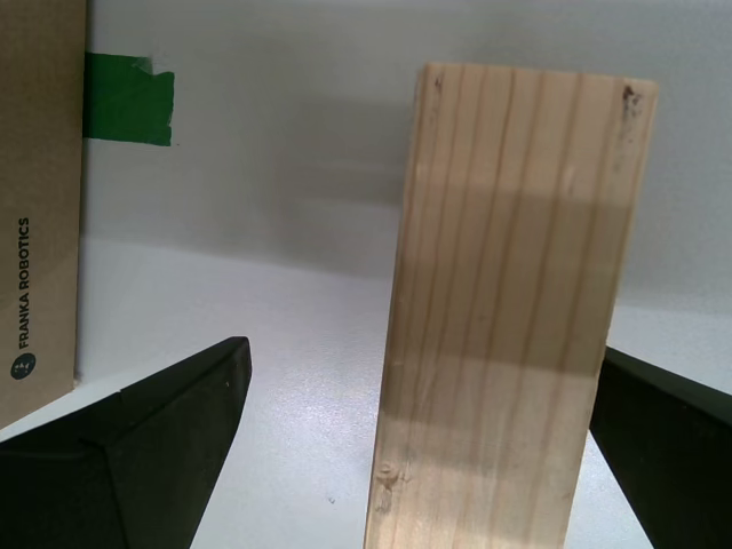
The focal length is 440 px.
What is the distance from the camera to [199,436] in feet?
0.270

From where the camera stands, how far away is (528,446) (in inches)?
3.05

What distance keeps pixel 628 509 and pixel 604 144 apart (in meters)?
0.131

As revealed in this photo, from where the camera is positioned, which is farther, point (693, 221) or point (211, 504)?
point (211, 504)

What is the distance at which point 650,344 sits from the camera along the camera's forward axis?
13.4 centimetres

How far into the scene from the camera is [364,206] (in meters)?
0.138

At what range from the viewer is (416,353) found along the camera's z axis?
0.255 feet

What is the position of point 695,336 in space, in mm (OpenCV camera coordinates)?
(96, 18, 132)

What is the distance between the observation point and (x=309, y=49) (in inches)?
5.19

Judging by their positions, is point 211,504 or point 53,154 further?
point 211,504

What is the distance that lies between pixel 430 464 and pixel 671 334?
0.316 feet

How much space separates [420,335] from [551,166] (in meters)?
0.035

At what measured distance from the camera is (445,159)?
7.2cm

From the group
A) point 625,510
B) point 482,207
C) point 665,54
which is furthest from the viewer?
point 625,510

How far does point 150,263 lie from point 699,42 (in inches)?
6.90

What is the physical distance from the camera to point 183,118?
0.457 feet

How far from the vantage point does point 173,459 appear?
7.4 centimetres

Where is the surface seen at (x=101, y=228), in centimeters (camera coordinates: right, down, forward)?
(-9.1, -1.6, 14.9)

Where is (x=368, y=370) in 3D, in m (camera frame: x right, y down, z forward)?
(-0.001, 0.030, 0.147)

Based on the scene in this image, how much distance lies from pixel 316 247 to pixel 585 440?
9.3 centimetres

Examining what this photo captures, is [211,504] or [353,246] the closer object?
[353,246]

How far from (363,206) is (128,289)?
0.086m

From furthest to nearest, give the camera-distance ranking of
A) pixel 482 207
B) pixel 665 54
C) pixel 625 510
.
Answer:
pixel 625 510 → pixel 665 54 → pixel 482 207
